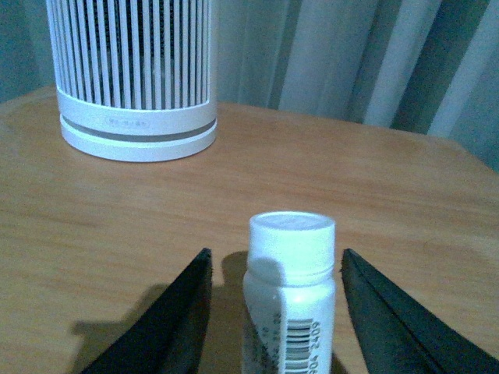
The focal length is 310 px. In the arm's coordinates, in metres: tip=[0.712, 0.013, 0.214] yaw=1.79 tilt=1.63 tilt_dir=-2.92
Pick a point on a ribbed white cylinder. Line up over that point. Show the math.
Ribbed white cylinder: at (131, 77)
Where the gripper would land: (257, 346)
Offset right in the picture ≈ -0.090 m
Offset up in the picture ≈ 0.136 m
Picture right, in the arm's axes = (cos(yaw), sin(yaw)) = (cos(1.79), sin(1.79)) = (-0.217, 0.976)
Picture up, in the arm's axes = (-sin(yaw), cos(yaw)) = (-0.976, -0.217)
Move = offset right * picture right + offset up * picture up = -0.090 * (-0.217, 0.976) + 0.136 * (-0.976, -0.217) = (-0.113, -0.117) m
Goal = tip + move = (0.712, 0.013) + (-0.113, -0.117) = (0.599, -0.104) m
Distance to move = sqrt((-0.113)^2 + (-0.117)^2) = 0.163 m
Lined up to begin with (within 0.02 m)? 0.163 >= 0.02, so no
